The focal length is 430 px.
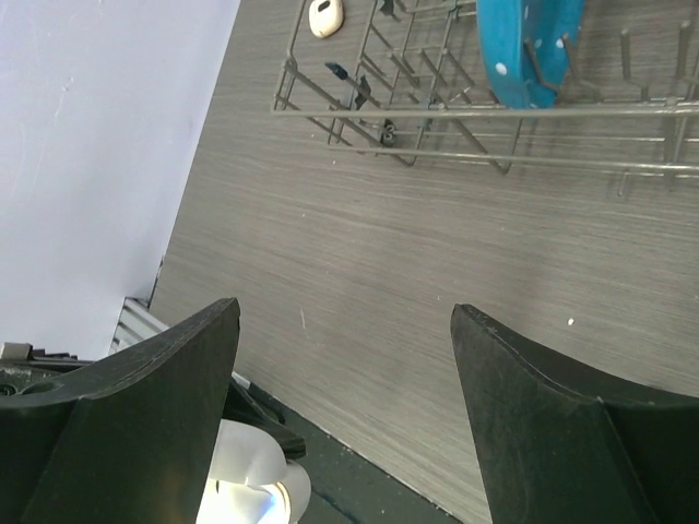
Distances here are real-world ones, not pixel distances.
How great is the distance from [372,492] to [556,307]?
24.4cm

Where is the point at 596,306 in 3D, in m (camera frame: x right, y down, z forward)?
(0.189, 0.034, 0.326)

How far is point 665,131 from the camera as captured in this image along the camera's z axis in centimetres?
31.6

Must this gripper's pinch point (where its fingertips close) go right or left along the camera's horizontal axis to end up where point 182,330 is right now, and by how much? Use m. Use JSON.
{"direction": "left", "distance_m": 0.041}

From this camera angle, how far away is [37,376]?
164mm

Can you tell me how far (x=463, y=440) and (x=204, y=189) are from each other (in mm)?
499

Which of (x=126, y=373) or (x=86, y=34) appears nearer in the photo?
(x=126, y=373)

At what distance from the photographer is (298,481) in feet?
0.51

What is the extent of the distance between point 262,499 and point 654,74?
1.276ft

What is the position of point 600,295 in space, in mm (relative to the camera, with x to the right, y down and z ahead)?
(191, 26, 326)

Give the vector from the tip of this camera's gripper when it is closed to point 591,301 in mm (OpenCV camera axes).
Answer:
(189, 13, 179)

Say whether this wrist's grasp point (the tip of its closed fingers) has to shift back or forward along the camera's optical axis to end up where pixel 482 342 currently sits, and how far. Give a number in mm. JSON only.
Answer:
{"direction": "back", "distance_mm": 34}

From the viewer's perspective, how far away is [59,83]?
0.57 meters

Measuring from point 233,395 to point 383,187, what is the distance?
0.30 meters

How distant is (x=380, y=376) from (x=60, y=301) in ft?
1.73

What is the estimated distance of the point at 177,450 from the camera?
9.9cm

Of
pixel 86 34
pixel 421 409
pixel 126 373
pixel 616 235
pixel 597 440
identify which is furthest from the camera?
pixel 86 34

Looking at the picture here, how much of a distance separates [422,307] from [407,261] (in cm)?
4.8

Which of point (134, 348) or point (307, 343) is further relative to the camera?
point (307, 343)

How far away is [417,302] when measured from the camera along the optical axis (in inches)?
16.29

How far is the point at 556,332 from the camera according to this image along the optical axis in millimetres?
340

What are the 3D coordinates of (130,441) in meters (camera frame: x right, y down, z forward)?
(-0.041, 0.033, 0.078)

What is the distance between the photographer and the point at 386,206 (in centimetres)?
45.2

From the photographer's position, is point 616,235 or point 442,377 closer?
point 616,235

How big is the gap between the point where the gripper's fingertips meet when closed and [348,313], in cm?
31.1

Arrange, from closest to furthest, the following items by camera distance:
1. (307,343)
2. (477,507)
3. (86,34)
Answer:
1. (477,507)
2. (307,343)
3. (86,34)

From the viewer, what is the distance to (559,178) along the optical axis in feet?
1.17
